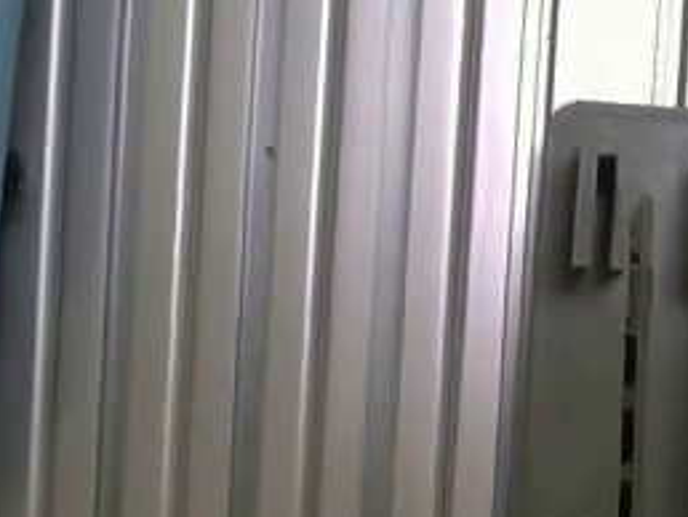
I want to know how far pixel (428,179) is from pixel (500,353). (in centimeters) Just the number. 5.6
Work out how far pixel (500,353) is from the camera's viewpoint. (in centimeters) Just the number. 30.8
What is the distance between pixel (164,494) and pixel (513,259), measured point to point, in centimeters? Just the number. 12.5
